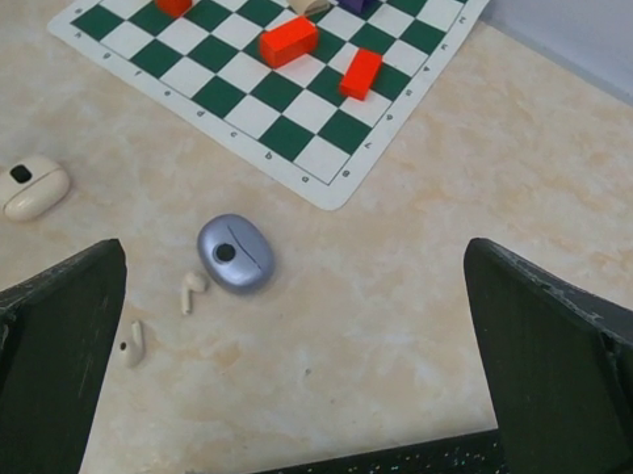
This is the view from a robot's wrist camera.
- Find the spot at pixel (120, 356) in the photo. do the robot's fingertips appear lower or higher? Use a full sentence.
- In the photo, the robot's fingertips appear higher than the spot at pixel (120, 356).
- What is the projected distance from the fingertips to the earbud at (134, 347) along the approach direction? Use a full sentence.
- Along the tool axis, the earbud at (134, 347) sits beyond the tool tip by 79 mm.
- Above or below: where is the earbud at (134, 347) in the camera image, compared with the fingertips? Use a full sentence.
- In the camera image, the earbud at (134, 347) is below the fingertips.
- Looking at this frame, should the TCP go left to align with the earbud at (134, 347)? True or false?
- true
